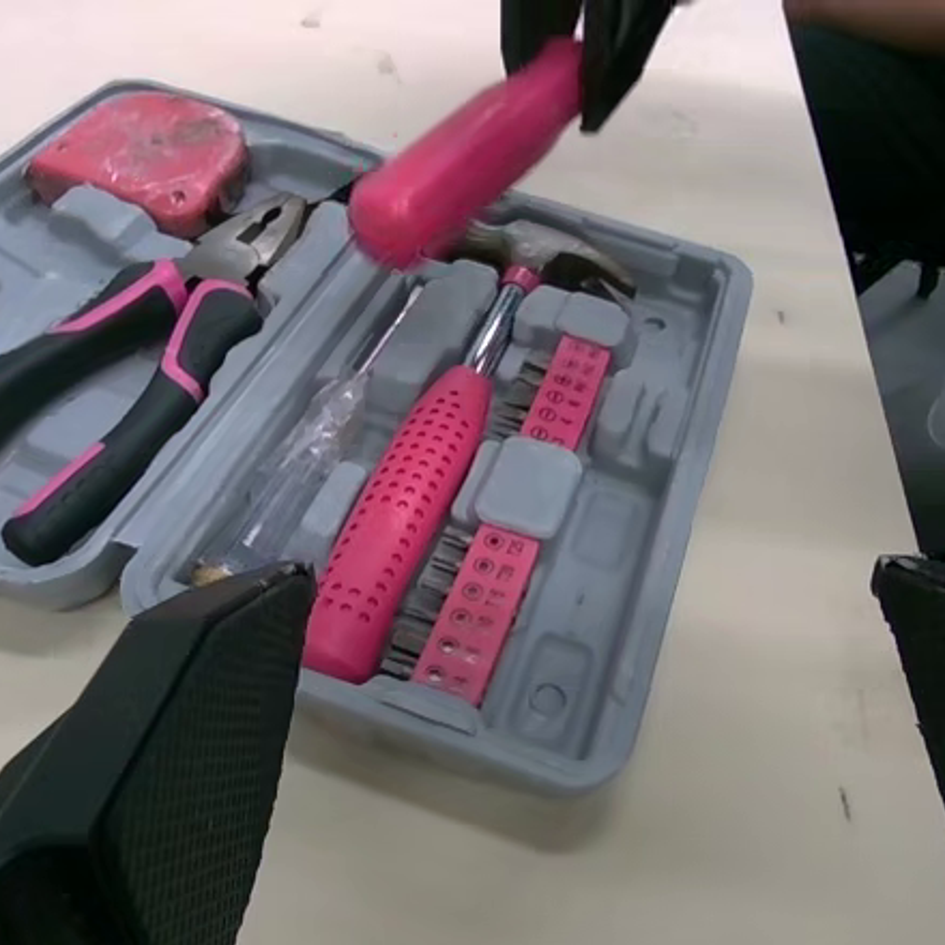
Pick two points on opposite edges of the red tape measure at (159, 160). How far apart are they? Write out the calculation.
True size ≈ 6.0 cm
Edge pixels: (61, 134), (239, 182)
Apparent size = √((239 − 61)² + (182 − 134)²) = 184 px
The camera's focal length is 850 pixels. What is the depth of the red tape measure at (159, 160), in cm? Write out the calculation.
Depth = focal length × true size ÷ apparent size = 850 × 6.0 ÷ 184 = 27.7 cm
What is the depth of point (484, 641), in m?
0.190
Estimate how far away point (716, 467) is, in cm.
25.6
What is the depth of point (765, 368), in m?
0.287
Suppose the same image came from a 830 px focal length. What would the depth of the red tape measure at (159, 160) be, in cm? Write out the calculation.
Depth = focal length × true size ÷ apparent size = 830 × 6.0 ÷ 184 = 27.1 cm
